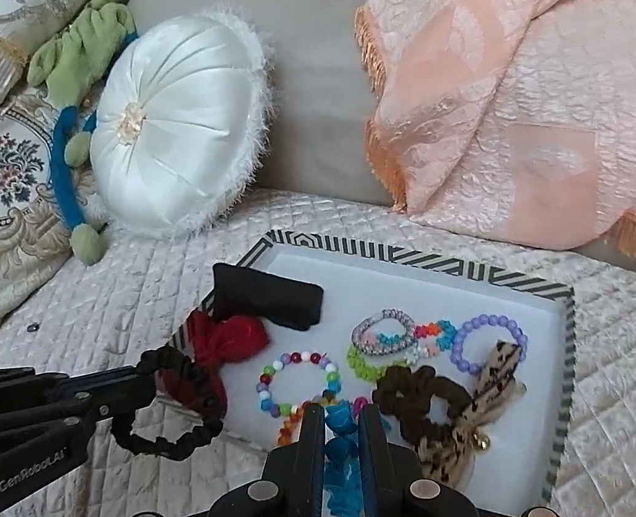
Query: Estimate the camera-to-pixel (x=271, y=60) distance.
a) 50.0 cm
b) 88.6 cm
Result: a
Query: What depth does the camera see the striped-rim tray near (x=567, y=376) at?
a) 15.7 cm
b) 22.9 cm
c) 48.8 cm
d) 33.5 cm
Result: b
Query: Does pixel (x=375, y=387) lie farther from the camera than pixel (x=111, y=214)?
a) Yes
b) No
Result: b
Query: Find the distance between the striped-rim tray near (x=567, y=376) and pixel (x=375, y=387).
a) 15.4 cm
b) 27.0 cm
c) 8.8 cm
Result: a
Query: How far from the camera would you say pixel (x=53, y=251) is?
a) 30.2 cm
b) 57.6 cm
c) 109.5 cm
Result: b
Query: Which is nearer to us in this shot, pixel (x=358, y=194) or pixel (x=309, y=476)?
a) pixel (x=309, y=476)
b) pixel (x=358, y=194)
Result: a
